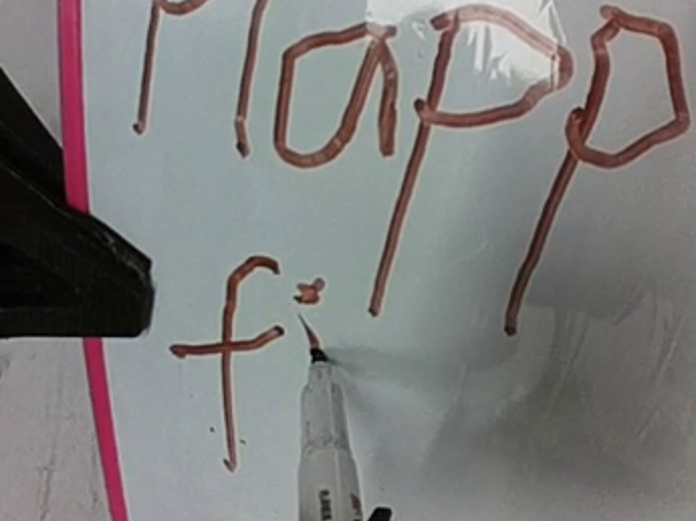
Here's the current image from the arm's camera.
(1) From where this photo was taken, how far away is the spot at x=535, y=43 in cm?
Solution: 10.5 cm
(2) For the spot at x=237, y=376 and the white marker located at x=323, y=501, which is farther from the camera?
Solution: the spot at x=237, y=376
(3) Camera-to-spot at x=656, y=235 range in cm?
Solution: 11.1 cm
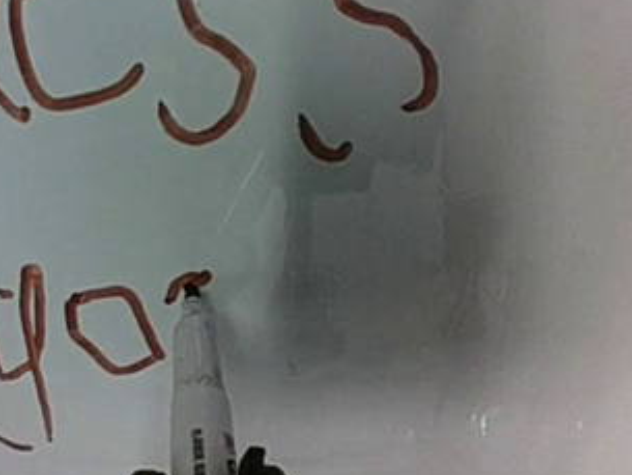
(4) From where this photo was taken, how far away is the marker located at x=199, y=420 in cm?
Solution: 10.7 cm
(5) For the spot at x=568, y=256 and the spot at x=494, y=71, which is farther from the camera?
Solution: the spot at x=568, y=256
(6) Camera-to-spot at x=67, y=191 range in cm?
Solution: 14.2 cm
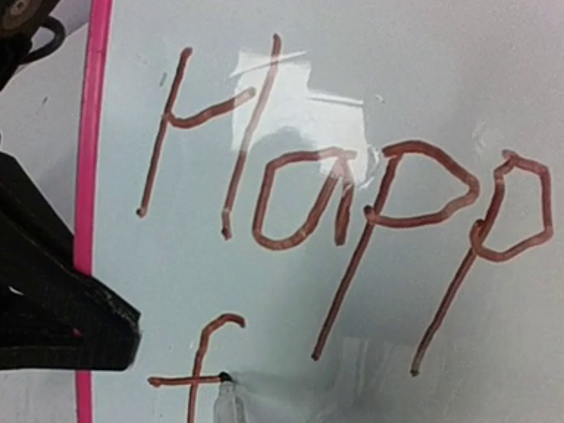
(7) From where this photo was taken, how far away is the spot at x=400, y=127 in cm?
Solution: 11.3 cm
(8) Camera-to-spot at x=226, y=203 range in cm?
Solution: 12.7 cm
